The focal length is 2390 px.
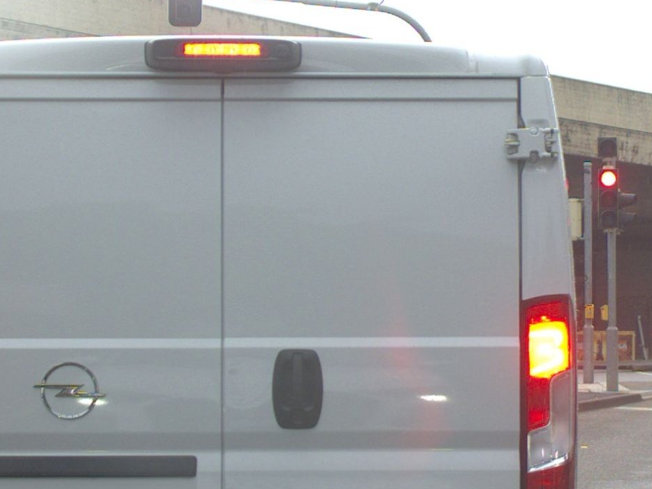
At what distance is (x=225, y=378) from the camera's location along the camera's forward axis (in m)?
6.66

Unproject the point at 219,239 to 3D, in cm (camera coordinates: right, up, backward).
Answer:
(-30, 2, -672)

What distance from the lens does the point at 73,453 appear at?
6670 mm

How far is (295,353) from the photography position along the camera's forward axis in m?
6.67

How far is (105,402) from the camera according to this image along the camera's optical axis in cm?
668

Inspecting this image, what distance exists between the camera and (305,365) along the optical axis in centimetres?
669

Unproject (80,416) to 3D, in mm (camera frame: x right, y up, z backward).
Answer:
(-684, -478, -6687)

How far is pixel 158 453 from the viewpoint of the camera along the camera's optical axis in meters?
6.66

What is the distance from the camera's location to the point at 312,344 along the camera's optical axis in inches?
263

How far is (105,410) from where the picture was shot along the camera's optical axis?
6626mm

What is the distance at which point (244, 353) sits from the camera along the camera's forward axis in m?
6.68
